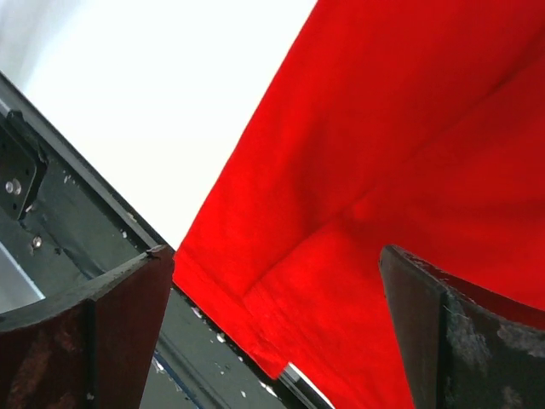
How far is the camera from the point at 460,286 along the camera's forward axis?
0.096 meters

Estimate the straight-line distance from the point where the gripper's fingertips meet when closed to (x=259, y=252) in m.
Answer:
0.096

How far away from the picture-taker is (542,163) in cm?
17.1

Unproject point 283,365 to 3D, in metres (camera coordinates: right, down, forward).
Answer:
(0.008, 0.106, 0.240)

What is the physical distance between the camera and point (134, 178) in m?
0.290

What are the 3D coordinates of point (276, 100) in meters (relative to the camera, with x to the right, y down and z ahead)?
(0.002, -0.064, 0.228)

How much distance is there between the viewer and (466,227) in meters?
0.189

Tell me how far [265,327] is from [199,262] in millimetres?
65

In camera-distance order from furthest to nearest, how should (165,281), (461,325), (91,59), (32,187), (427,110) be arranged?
(32,187) > (91,59) > (427,110) > (165,281) > (461,325)

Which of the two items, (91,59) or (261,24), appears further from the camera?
(91,59)

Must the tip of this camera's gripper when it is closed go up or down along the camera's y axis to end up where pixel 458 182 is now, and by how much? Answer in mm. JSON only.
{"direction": "up", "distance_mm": 31}

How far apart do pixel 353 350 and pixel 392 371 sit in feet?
0.081

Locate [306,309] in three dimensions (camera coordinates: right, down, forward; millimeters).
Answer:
(21, 66, 230)

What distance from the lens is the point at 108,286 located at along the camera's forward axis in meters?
0.099

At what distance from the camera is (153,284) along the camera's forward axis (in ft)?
0.420

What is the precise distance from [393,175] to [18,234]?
0.356m

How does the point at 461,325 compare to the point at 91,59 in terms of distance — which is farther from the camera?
the point at 91,59

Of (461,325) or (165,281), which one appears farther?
(165,281)

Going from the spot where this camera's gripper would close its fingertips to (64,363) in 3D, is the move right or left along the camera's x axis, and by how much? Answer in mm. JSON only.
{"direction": "left", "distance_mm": 44}

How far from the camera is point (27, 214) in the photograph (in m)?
0.352

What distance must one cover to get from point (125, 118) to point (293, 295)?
0.187 metres

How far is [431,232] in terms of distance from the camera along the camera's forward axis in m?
0.196

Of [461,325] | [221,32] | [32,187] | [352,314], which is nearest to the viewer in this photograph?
[461,325]

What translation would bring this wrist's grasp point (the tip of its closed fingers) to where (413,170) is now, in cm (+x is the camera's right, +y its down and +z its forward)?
(7.4, -3.8, 4.8)

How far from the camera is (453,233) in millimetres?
192

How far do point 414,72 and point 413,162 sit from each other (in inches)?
1.82

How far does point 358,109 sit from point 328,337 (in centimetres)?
13.9
